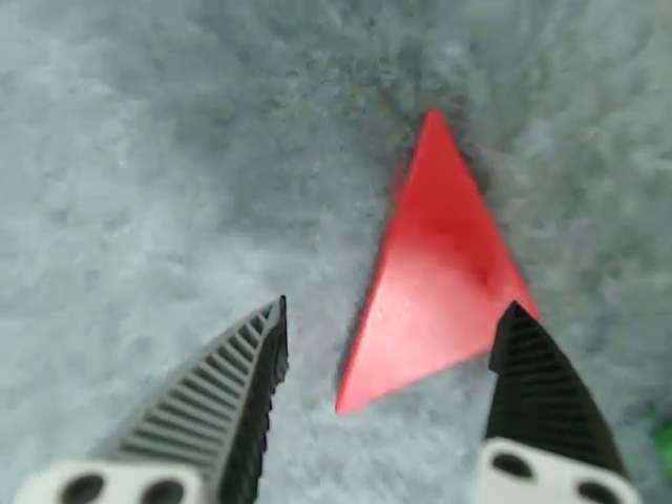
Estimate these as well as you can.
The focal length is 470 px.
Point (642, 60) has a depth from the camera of 11.5 centimeters.
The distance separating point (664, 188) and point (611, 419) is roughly 7.4 centimeters.
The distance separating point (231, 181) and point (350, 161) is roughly 3.3 centimeters.
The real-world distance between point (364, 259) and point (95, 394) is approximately 10.0 centimeters.
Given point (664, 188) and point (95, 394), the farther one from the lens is point (95, 394).
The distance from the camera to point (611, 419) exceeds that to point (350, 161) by 2.3 centimeters.
